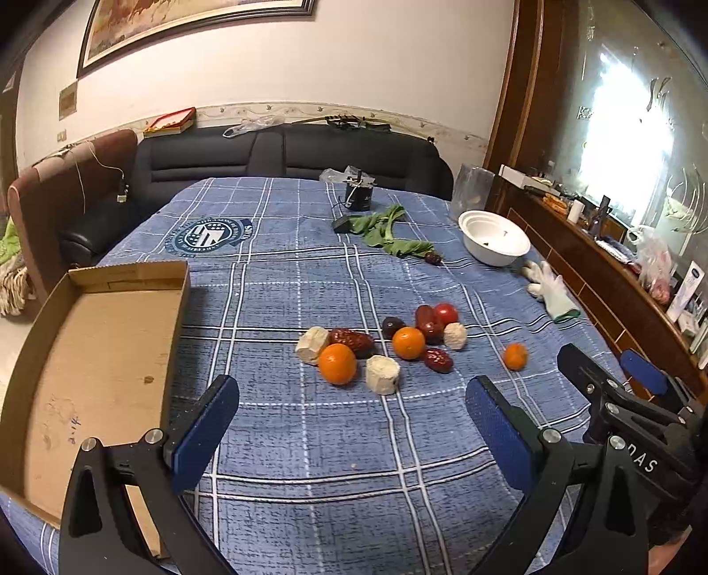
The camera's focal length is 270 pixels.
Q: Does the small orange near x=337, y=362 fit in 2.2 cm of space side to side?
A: No.
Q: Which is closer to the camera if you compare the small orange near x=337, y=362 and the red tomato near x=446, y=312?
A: The small orange.
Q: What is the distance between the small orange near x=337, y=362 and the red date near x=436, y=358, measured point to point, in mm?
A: About 100 mm.
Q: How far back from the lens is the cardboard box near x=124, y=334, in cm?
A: About 21.3 cm.
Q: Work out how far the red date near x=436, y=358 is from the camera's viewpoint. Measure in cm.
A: About 25.3 cm.
